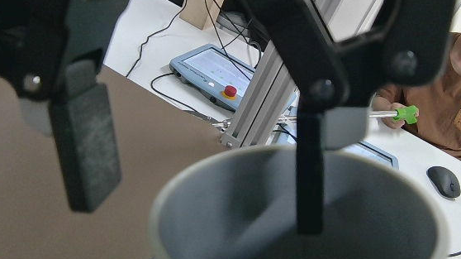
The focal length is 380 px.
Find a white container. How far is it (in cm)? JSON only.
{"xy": [224, 216], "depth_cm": 15.0}
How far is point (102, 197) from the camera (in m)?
0.133
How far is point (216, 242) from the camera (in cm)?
14.7
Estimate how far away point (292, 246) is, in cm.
15.5
